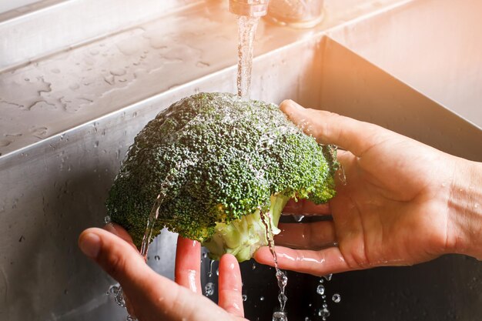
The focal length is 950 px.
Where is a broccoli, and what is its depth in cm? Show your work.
Position in the image: (220, 172)
Endpoints: (112, 188), (333, 155)
Size in pixels = √((333 − 112)² + (188 − 155)²) = 223 px
Actual size ≈ 15.5 cm
Distance from the camera = focal length × actual size / size in pixels = 950 × 15.5 / 223 = 66.0 cm
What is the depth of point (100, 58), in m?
0.796
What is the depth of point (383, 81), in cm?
78.6
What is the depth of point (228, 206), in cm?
63.6
